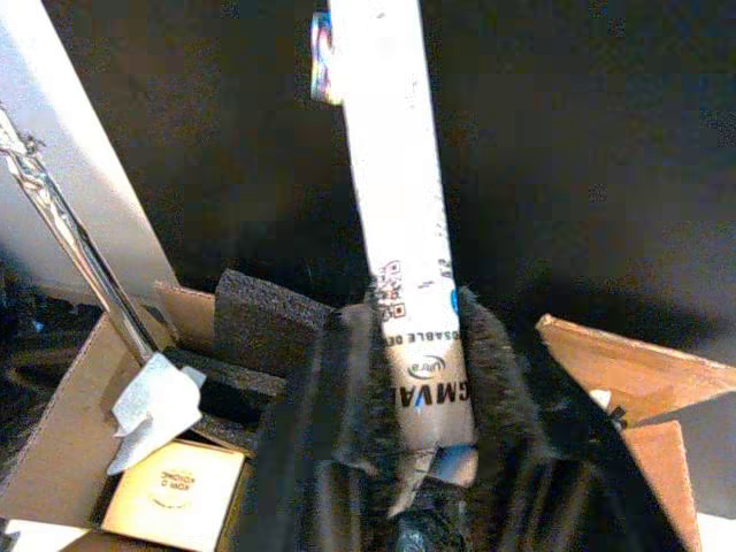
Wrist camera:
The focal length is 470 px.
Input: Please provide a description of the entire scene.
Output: A long white package bearing black print stands upright between the dark fingers of a gripper, against a black background. To the left, an open cardboard box contains dark grey foam and a smaller tan box, with a shiny metallic rod leaning beside it. Further cardboard flaps are visible on the right.
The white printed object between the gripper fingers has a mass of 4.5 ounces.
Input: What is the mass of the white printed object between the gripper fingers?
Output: 4.5 ounces
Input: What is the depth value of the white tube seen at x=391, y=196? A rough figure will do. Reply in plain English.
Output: 4 in from the camera.
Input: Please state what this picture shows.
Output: The picture shows a long white object with printed text and a QR code between dark gripper fingers, with open cardboard boxes nearby.
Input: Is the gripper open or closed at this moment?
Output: Closed around a white object
